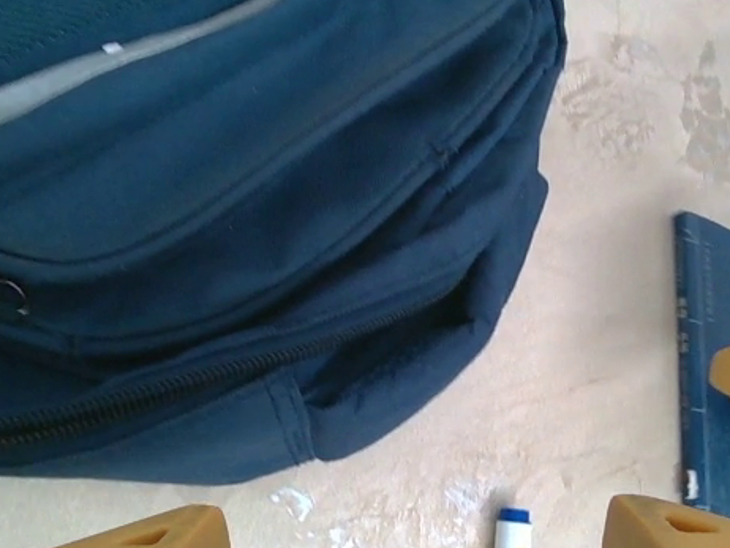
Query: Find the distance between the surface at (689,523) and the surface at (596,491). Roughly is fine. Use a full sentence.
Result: The actual distance between the surface at (689,523) and the surface at (596,491) is close to 0.22 m.
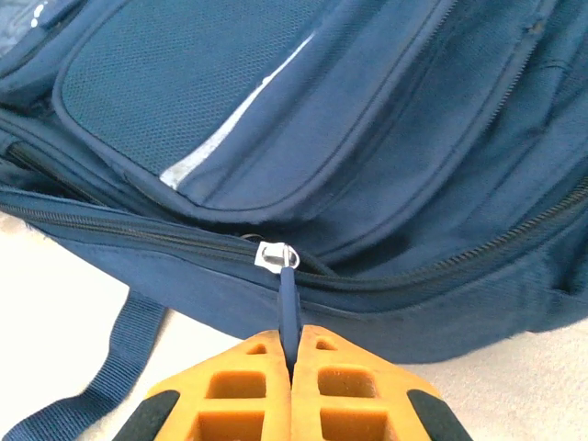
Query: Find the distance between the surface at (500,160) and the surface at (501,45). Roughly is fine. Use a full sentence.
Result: The actual distance between the surface at (500,160) and the surface at (501,45) is close to 0.06 m.
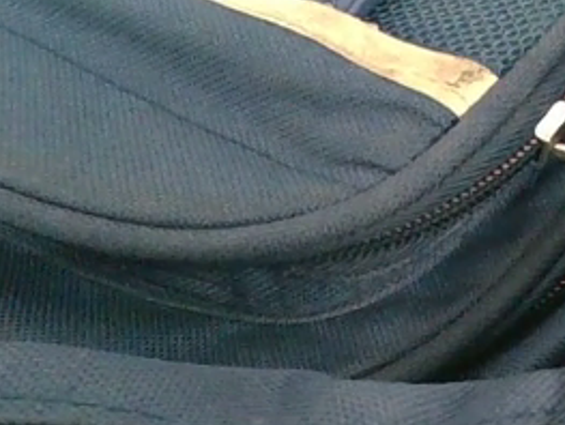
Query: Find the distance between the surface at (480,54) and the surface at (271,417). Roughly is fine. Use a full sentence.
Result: The actual distance between the surface at (480,54) and the surface at (271,417) is close to 0.07 m.
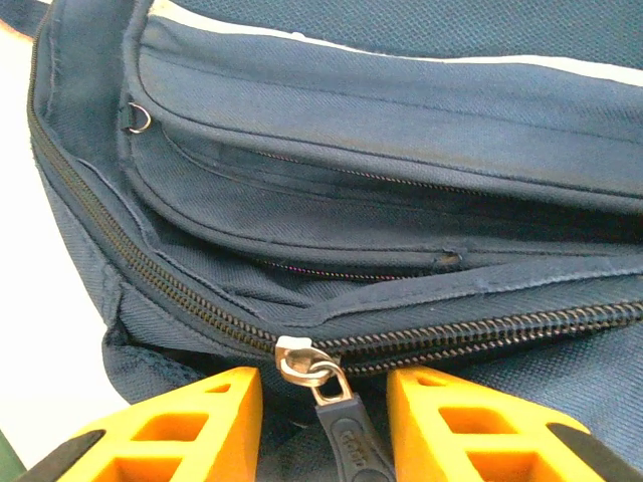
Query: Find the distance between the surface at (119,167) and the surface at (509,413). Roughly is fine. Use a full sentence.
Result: The actual distance between the surface at (119,167) and the surface at (509,413) is close to 0.14 m.
